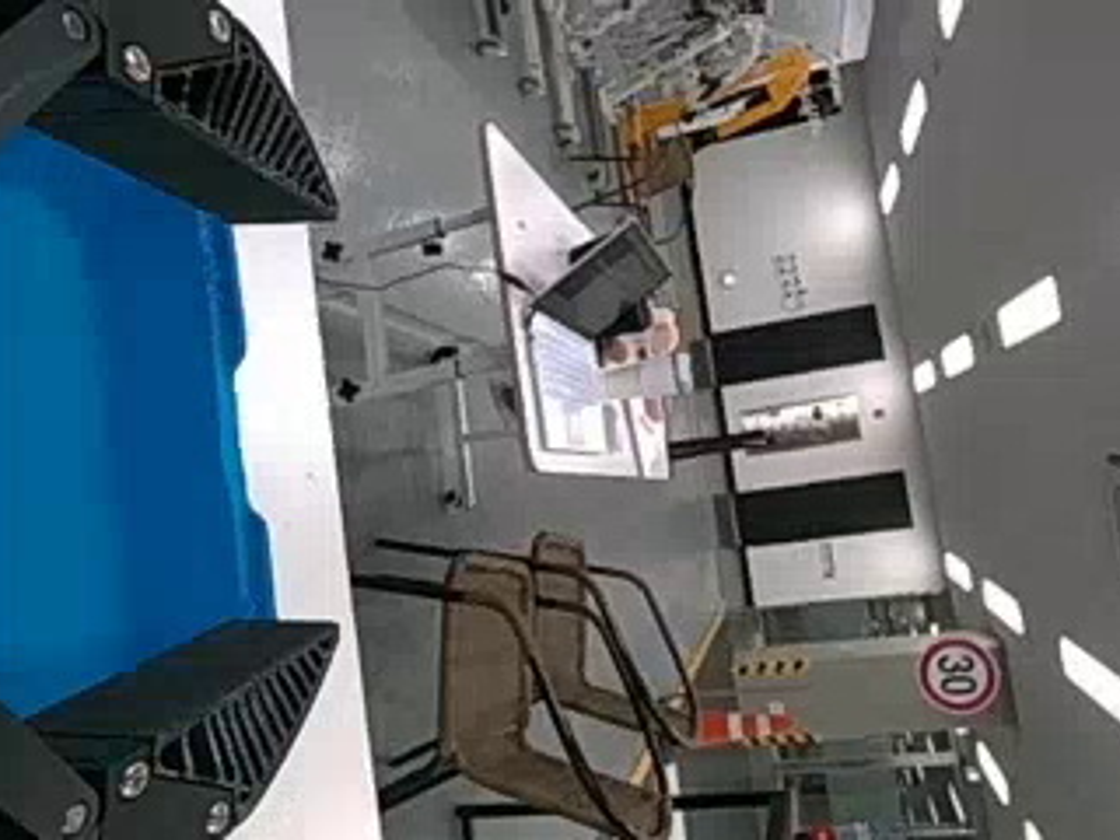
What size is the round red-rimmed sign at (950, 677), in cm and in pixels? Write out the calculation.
Actual span ~ 46.0 cm
Edges: (918, 677), (999, 677)
Span in pixels = 999 - 918 = 81 px
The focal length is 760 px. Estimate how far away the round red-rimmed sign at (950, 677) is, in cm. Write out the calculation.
Distance from the camera = focal length * actual span / span in pixels = 760 * 46.0 / 81 = 431.6 cm
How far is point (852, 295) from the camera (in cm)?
813.2
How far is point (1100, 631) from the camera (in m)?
4.668
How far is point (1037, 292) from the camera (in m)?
4.743
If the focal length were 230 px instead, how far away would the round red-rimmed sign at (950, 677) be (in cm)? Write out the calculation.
Distance from the camera = focal length * actual span / span in pixels = 230 * 46.0 / 81 = 130.6 cm
